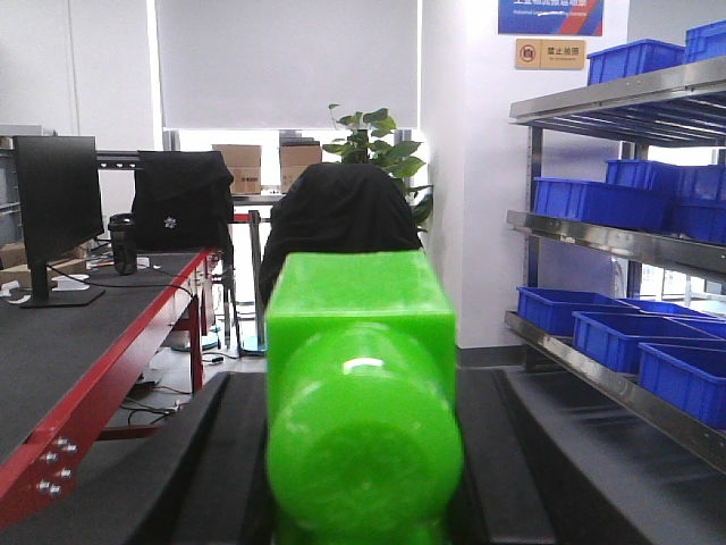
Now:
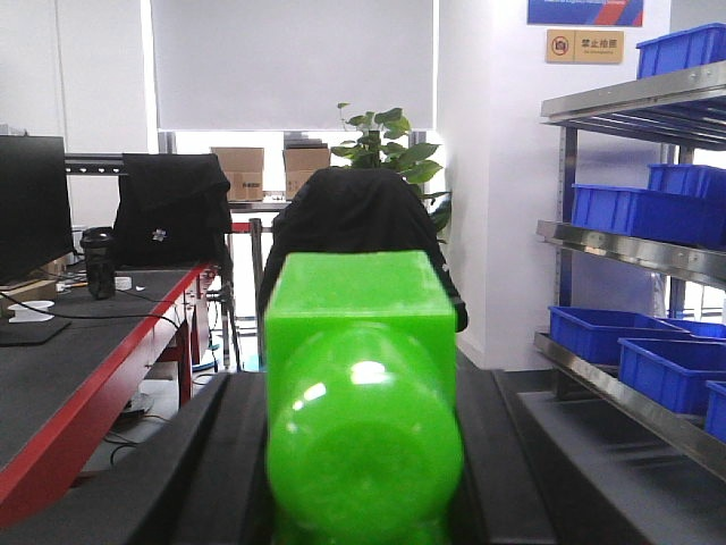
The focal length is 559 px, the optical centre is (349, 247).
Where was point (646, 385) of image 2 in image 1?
[593, 350]
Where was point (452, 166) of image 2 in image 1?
[433, 162]
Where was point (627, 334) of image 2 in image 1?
[583, 309]
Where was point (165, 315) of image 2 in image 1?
[182, 285]
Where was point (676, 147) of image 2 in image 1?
[632, 144]
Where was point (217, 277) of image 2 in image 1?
[220, 262]
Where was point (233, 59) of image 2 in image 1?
[232, 63]
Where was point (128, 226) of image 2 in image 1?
[144, 214]
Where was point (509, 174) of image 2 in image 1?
[483, 169]
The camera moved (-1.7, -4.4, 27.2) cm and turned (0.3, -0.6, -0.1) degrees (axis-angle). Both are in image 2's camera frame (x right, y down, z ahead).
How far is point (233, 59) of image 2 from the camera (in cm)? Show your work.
Same point in image 1: (232, 63)
Lens distortion: small
Without the rotation = (232, 63) rotated by (-0.3, 0.6, 0.1) degrees = (239, 66)
Shift in y = 66 − 59 = 7 px, too small to triangulate
Depth ≈ 294.8 cm
